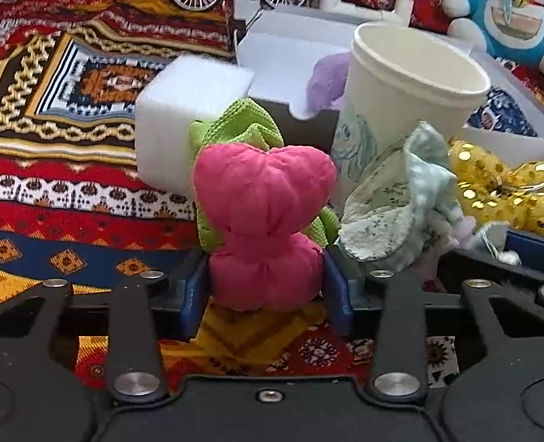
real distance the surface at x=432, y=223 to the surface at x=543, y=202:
127 millimeters
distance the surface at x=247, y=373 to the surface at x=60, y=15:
401 millimeters
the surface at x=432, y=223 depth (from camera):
149 millimeters
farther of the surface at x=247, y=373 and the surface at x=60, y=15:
the surface at x=60, y=15
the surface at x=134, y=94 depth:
292 millimeters
